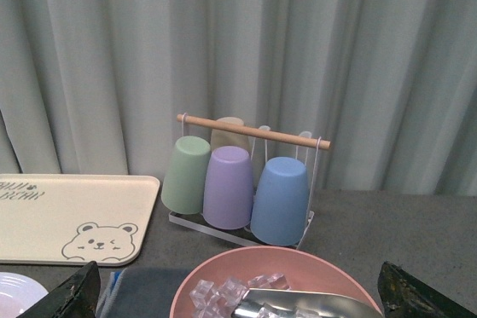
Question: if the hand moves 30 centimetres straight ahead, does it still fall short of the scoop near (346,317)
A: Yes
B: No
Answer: B

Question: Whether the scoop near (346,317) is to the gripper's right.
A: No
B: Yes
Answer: B

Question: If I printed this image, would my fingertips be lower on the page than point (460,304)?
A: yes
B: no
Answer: B

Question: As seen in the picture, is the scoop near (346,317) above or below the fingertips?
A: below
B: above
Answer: A

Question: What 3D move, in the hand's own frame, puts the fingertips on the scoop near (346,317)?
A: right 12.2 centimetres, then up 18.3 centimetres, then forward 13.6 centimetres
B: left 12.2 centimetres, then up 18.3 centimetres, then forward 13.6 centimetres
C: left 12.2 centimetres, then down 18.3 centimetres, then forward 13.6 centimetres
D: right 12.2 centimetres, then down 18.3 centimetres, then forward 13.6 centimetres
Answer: D

